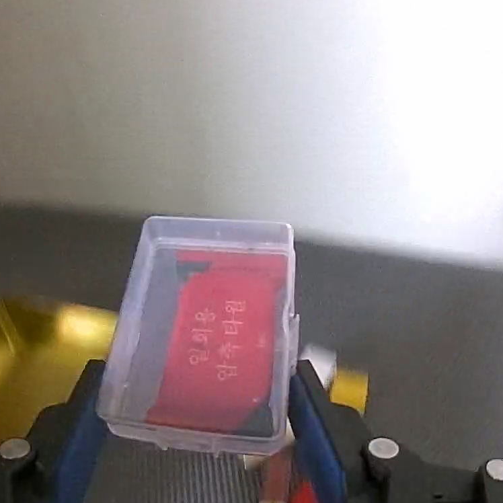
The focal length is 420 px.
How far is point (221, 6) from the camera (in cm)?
45.8
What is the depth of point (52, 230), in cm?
64.2
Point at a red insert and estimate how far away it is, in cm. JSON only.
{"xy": [212, 345], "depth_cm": 11.0}
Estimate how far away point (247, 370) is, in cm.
10.5
